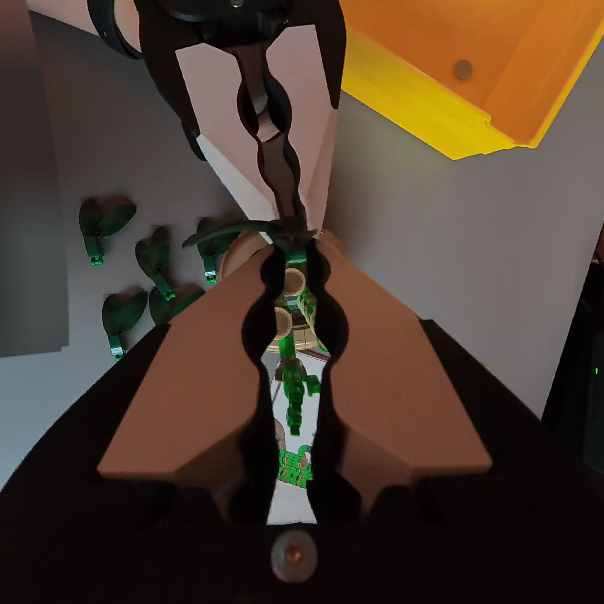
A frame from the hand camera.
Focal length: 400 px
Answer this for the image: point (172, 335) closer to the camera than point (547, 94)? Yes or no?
Yes
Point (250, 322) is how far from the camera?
Somewhere near 3.8 inches.
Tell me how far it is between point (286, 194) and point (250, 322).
roughly 10.0 inches
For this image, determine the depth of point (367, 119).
Somewhere near 13.1 inches.
